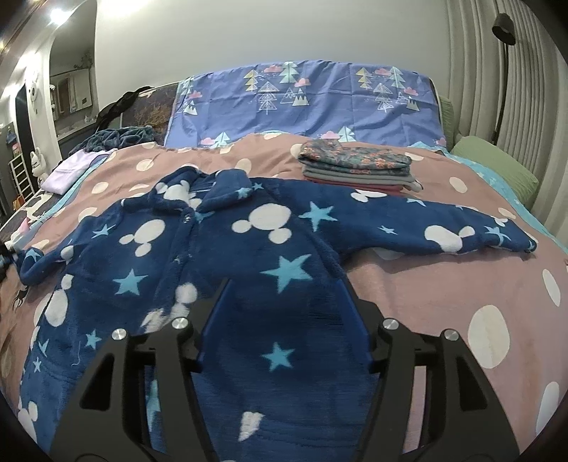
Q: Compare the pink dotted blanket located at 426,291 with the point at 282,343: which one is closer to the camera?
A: The point at 282,343.
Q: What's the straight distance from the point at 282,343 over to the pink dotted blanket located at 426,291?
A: Approx. 161 mm.
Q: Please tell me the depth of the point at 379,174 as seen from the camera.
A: Approx. 365 mm.
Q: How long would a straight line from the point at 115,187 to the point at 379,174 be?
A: Approx. 751 mm.
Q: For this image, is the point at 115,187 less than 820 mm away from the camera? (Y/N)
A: Y.
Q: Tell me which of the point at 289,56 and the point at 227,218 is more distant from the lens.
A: The point at 289,56.
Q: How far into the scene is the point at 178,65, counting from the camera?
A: Approx. 990 mm.
